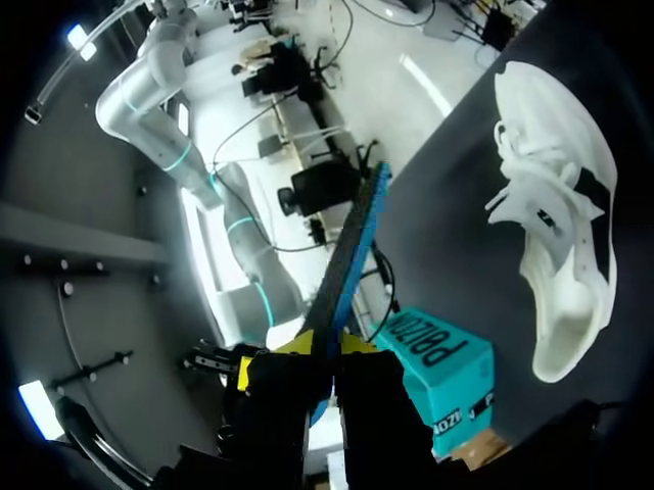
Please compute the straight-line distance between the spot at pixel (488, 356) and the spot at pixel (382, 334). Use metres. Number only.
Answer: 0.32
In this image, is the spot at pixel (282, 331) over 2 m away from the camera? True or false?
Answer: True.
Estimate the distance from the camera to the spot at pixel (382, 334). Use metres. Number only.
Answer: 0.57
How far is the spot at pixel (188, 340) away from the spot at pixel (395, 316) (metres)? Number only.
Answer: 3.20
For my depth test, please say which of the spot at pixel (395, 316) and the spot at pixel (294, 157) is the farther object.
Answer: spot at pixel (294, 157)
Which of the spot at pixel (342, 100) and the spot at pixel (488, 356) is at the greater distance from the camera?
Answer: spot at pixel (342, 100)
